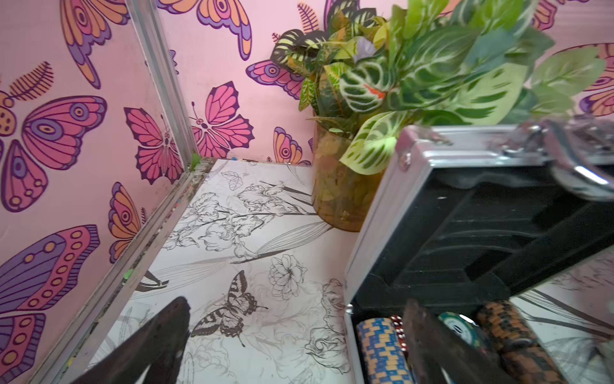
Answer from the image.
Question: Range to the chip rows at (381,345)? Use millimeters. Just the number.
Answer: 209

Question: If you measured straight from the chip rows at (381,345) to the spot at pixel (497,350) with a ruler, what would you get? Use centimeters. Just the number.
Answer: 13.2

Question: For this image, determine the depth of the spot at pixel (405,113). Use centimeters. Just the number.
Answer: 17.3

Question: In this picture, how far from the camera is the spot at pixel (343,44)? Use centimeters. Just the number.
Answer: 25.8

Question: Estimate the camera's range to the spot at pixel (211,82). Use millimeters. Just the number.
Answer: 449

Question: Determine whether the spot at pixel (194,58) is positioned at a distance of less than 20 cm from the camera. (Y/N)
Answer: N.

